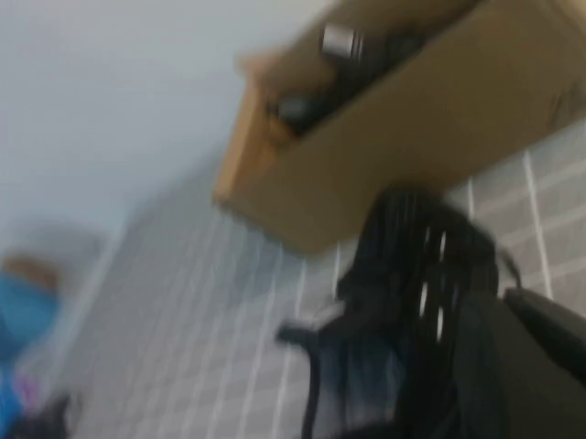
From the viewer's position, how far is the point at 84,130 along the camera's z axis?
1.027m

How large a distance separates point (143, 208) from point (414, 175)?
85.8cm

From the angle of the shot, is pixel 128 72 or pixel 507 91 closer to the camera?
pixel 507 91

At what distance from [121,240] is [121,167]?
0.183 meters

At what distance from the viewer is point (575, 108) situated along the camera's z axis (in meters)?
0.377

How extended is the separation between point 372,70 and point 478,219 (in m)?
0.177

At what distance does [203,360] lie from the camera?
2.024 ft

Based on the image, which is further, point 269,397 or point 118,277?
point 118,277

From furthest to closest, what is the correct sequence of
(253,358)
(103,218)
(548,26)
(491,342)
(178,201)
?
1. (103,218)
2. (178,201)
3. (253,358)
4. (548,26)
5. (491,342)

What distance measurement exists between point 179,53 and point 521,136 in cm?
60.2

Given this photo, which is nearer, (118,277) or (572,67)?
(572,67)

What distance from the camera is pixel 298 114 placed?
0.569m

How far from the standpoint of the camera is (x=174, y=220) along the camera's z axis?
0.995 meters

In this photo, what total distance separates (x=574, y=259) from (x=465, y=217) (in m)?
0.080

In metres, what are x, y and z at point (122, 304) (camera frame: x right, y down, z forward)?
(-0.281, 0.135, 0.953)

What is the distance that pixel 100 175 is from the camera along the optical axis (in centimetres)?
112.7

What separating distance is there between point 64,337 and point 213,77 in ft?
2.025

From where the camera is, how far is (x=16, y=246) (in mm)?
1404

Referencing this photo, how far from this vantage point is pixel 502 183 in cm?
41.9

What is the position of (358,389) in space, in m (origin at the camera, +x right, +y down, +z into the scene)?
(0.054, 0.120, 0.406)

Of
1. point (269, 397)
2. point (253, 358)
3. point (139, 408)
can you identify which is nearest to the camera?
point (269, 397)

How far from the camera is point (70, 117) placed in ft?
3.296

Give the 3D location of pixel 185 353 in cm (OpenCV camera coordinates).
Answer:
(-12.0, 15.3, 66.2)
